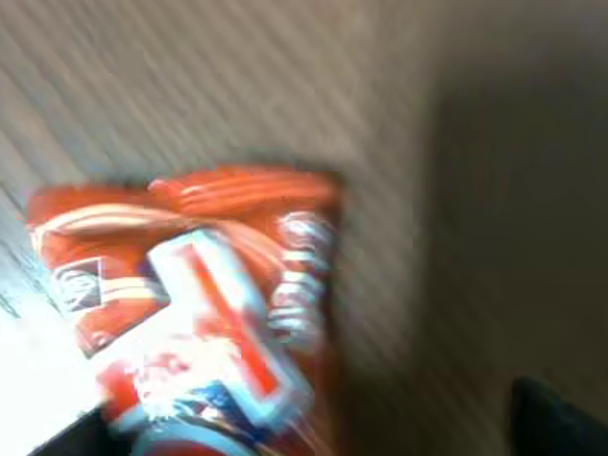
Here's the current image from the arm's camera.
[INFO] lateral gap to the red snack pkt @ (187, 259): Left 0.02 m
